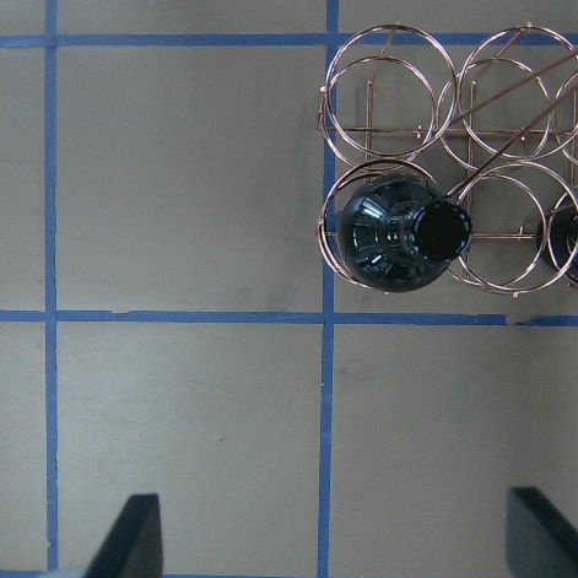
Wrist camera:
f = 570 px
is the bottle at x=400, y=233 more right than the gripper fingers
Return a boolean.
true
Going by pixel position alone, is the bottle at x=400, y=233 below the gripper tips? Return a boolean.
false
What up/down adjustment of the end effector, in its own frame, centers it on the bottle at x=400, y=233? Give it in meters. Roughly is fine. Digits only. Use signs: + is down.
-0.08
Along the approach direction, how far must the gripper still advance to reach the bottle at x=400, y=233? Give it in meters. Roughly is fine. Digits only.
0.11
